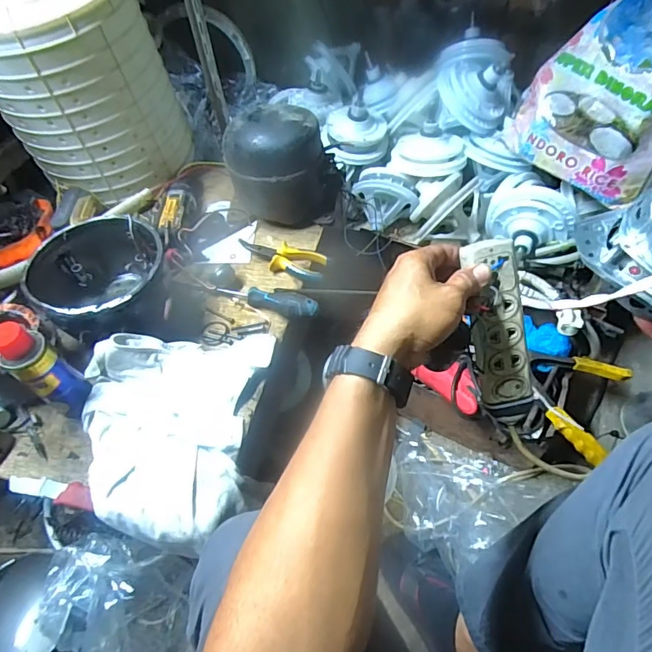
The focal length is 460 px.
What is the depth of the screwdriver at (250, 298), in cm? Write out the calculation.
Opposite edges: (191, 286), (313, 299)
Real size across the line of sight ≈ 18.6 cm
Size in pixels = sqrt((313 - 191)^2 + (299 - 286)^2) = 123 px
Distance from the camera = focal length * real size / size in pixels = 460 * 18.6 / 123 = 69.6 cm
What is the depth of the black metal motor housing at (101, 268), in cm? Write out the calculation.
Opposite edges: (20, 287), (165, 287)
Real size across the line of sight ≈ 20.4 cm
Size in pixels = 165 - 20 = 145 px
Distance from the camera = focal length * real size / size in pixels = 460 * 20.4 / 145 = 64.7 cm
